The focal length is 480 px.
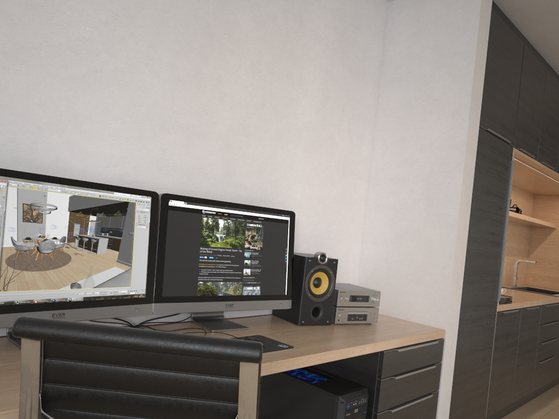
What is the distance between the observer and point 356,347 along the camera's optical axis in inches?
78.8

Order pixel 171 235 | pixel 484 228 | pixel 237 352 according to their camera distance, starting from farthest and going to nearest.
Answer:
pixel 484 228
pixel 171 235
pixel 237 352

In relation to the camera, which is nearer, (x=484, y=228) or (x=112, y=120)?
(x=112, y=120)

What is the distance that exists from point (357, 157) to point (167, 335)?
7.32 ft

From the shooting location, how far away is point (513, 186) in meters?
4.98

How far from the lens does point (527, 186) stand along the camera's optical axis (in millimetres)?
4894

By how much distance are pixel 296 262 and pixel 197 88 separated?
36.5 inches

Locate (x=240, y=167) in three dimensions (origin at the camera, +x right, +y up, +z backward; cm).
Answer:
(-18, 20, -227)

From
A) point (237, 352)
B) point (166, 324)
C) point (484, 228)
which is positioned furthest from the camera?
point (484, 228)

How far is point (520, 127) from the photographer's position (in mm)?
3264

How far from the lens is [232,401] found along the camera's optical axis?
968 millimetres

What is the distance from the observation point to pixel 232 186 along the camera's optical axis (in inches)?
88.3

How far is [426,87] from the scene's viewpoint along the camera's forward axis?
9.32 feet

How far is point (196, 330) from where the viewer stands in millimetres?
1953

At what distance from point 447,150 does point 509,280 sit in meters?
2.95

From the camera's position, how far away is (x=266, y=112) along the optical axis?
2370 millimetres

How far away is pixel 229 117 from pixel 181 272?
748mm

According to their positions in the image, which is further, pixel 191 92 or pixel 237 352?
pixel 191 92

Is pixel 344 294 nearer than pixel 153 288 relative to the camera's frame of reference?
No

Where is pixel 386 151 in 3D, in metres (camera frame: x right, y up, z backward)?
(0.66, 0.35, -2.98)

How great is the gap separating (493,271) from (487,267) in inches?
4.5

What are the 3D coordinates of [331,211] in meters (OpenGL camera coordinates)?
(0.30, -0.01, -2.79)

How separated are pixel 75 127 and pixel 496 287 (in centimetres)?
268
